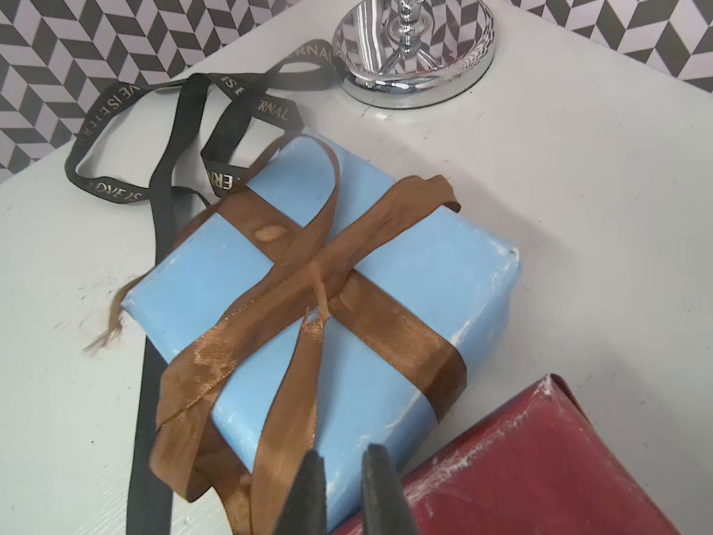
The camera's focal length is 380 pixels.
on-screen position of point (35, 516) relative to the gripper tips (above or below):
below
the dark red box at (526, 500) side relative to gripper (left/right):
right
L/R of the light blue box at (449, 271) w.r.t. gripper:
right
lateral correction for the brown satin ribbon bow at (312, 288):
left: 5 millimeters
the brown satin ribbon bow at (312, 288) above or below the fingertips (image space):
above
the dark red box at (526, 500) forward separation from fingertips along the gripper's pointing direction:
13 millimeters
